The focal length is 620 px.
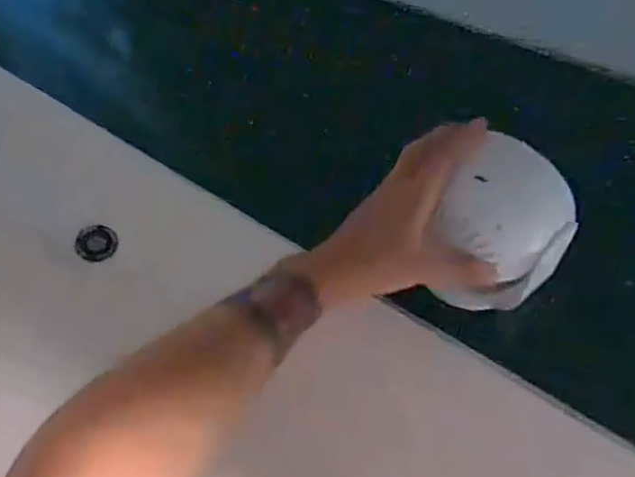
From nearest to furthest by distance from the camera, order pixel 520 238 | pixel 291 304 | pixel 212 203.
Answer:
1. pixel 291 304
2. pixel 520 238
3. pixel 212 203

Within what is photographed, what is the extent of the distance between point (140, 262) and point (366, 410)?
0.313 metres

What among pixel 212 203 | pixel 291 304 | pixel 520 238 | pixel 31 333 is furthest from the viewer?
pixel 212 203

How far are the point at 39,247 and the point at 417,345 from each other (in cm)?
38.9

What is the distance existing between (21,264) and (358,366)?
35.1cm

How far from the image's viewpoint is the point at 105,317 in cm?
66.8

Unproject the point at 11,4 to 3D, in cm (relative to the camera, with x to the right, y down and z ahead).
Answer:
(-73.7, -56.9, 138.9)

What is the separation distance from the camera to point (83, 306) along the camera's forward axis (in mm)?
652

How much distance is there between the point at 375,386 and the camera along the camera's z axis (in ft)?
1.756

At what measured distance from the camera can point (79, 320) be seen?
64.7cm

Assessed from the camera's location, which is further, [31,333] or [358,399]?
[31,333]

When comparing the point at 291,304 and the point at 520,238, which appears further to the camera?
the point at 520,238

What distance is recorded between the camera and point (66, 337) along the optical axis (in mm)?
636

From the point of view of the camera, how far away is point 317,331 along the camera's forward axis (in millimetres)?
548

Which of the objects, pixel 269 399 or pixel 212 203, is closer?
pixel 269 399

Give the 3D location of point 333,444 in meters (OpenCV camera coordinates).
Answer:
(0.012, 0.170, 0.527)

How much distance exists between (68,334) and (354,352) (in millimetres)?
313

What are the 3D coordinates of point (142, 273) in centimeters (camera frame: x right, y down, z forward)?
(-20.2, 4.1, 69.6)

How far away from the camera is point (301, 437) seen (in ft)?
1.737

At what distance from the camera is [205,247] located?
72.7cm

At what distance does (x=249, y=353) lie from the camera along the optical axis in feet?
1.202

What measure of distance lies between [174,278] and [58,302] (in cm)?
13.8

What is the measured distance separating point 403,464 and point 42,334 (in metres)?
0.376
